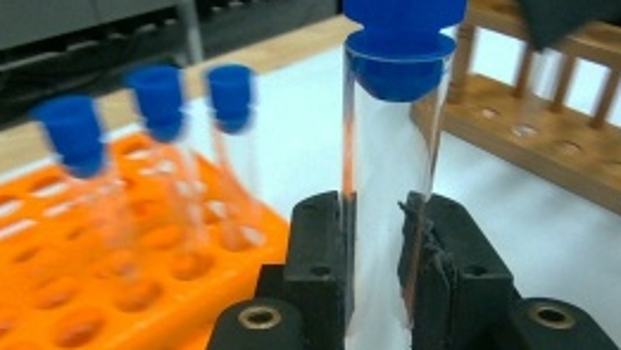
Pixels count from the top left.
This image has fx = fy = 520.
true length of the blue cap at (67, 117) (metres) = 0.02
the blue-capped test tube at (153, 82) depth (metres) = 0.15
depth to the blue cap at (67, 117) (metres) = 0.14
